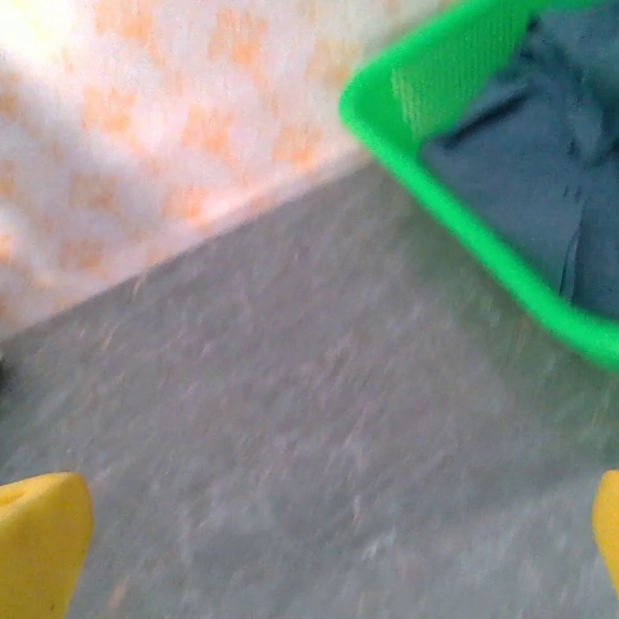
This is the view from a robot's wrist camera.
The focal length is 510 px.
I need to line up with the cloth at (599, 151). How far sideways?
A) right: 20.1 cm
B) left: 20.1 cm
A) right: 20.1 cm
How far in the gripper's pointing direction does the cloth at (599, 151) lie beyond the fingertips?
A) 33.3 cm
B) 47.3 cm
A) 33.3 cm
